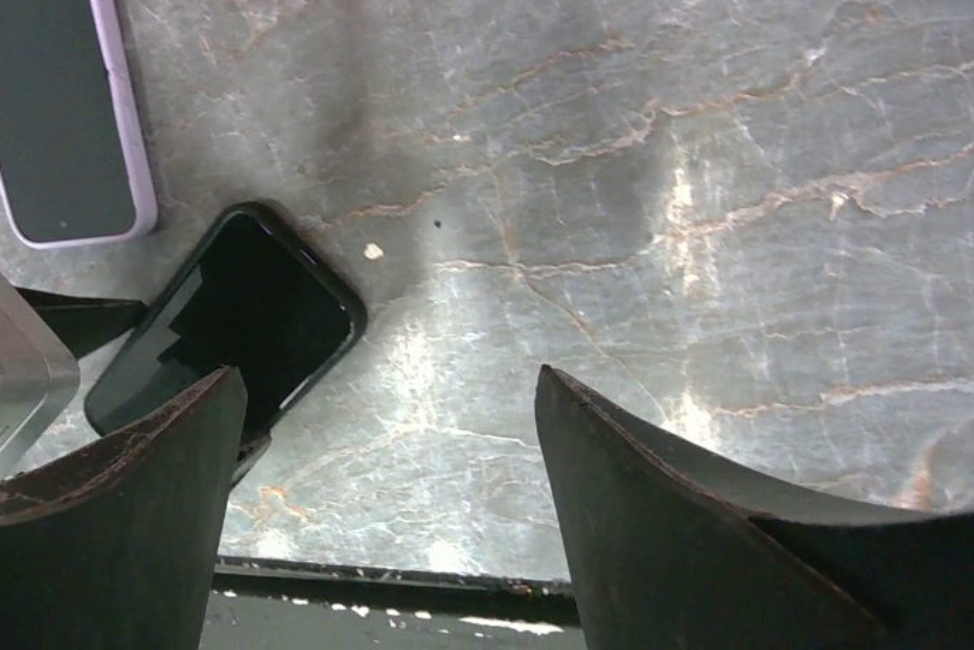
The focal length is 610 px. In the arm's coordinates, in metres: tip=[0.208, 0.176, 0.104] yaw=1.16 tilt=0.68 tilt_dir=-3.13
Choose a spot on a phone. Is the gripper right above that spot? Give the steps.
Phone: pixel (34, 20)
Where the gripper would land: (468, 293)
Gap right in the image ≈ -0.178 m
Gap up in the image ≈ 0.107 m
Image right, in the arm's axes = (cos(yaw), sin(yaw)) = (cos(1.16), sin(1.16)) = (0.399, 0.917)
Image up, in the arm's axes = (-sin(yaw), cos(yaw)) = (-0.917, 0.399)
Move = gap right * image right + gap up * image up = -0.178 * (0.399, 0.917) + 0.107 * (-0.917, 0.399) = (-0.169, -0.121) m
Goal = tip + move = (0.208, 0.176) + (-0.169, -0.121) = (0.039, 0.055) m
Distance to move = sqrt((-0.169)^2 + (-0.121)^2) = 0.208 m
Lined up (within 0.02 m)? 0.208 >= 0.02, so no
